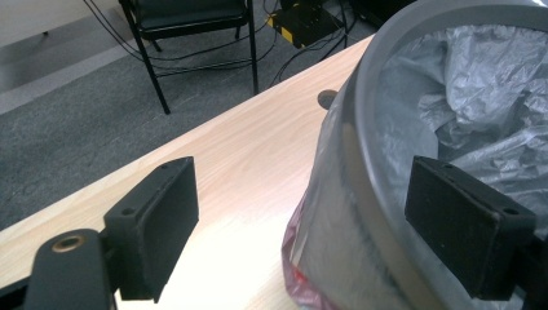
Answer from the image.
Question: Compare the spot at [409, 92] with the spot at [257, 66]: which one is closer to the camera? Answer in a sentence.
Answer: Of the spot at [409, 92] and the spot at [257, 66], nearest the camera position is the spot at [409, 92].

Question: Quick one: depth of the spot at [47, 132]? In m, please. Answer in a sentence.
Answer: From where the picture was taken, the spot at [47, 132] is about 1.22 meters away.

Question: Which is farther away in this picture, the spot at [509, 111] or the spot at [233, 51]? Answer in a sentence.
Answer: Between the spot at [509, 111] and the spot at [233, 51], the more distant from the lens is the spot at [233, 51].

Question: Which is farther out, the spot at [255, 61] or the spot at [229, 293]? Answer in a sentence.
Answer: Of the spot at [255, 61] and the spot at [229, 293], the one sitting further away is the spot at [255, 61].

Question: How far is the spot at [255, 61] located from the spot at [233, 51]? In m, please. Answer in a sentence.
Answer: Measured point to point, the spot at [255, 61] and the spot at [233, 51] are 0.36 meters apart.

